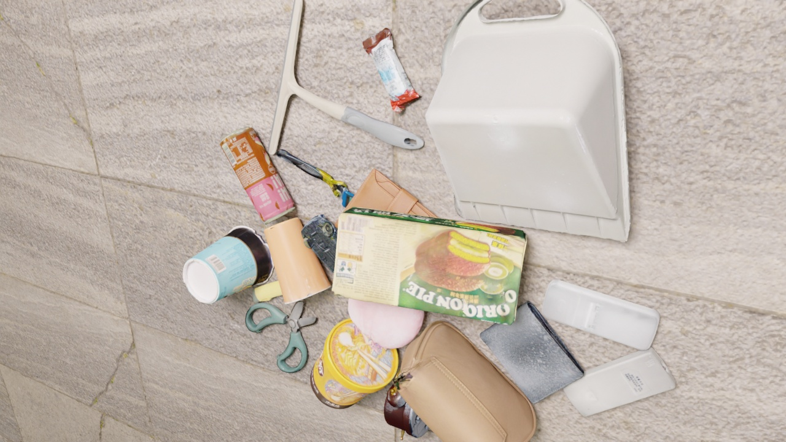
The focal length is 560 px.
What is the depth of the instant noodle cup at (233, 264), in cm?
94.2
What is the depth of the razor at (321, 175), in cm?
84.3
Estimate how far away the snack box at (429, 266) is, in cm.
73.3
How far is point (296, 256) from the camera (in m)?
0.852
